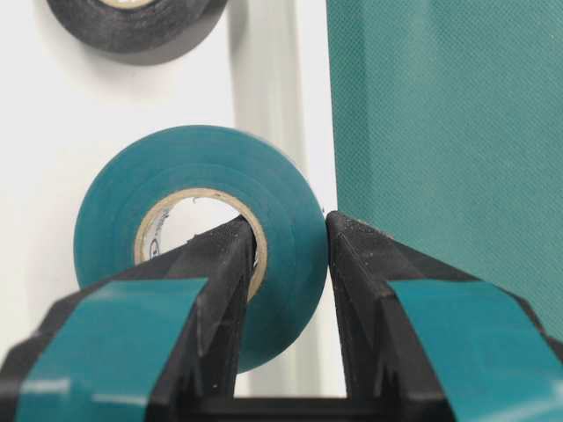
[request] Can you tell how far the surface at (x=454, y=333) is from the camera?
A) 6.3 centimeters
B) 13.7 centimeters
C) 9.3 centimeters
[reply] A) 6.3 centimeters
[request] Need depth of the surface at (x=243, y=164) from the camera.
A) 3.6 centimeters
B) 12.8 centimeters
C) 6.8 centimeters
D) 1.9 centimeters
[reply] B) 12.8 centimeters
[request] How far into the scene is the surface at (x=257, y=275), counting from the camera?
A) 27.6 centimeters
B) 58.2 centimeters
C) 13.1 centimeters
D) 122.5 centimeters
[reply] C) 13.1 centimeters
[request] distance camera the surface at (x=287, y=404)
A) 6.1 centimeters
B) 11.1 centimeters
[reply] A) 6.1 centimeters
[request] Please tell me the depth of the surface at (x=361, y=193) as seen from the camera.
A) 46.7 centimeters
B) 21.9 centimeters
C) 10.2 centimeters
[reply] B) 21.9 centimeters
